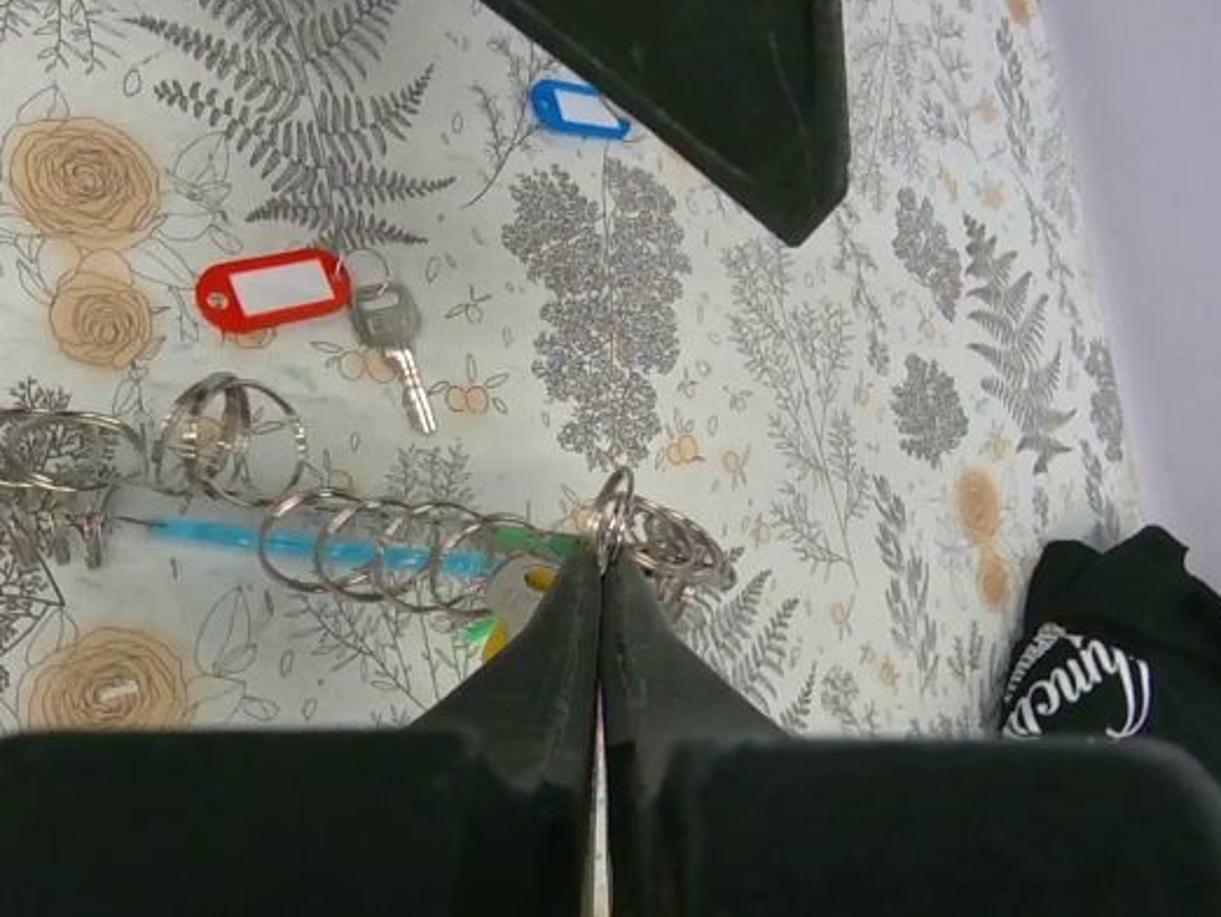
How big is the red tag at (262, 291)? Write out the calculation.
Actual size ≈ 4.7 cm
Edge pixels: (197, 303), (349, 277)
Apparent size = √((349 - 197)² + (303 - 277)²) = 154 px
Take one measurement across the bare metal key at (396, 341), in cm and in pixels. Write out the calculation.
Actual size ≈ 4.6 cm
Edge pixels: (371, 291), (434, 416)
Apparent size = √((434 - 371)² + (416 - 291)²) = 140 px
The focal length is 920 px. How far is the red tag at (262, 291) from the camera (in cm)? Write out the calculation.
Depth = focal length × actual size / apparent size = 920 × 4.7 / 154 = 28.1 cm
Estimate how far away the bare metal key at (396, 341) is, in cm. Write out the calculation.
Depth = focal length × actual size / apparent size = 920 × 4.6 / 140 = 30.2 cm
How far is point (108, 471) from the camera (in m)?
0.251
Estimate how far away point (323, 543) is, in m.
0.280
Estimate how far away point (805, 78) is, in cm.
12.3
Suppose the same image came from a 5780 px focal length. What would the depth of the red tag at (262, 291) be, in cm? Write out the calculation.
Depth = focal length × actual size / apparent size = 5780 × 4.7 / 154 = 176.4 cm
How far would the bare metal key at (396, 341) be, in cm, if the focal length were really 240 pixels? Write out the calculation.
Depth = focal length × actual size / apparent size = 240 × 4.6 / 140 = 7.9 cm
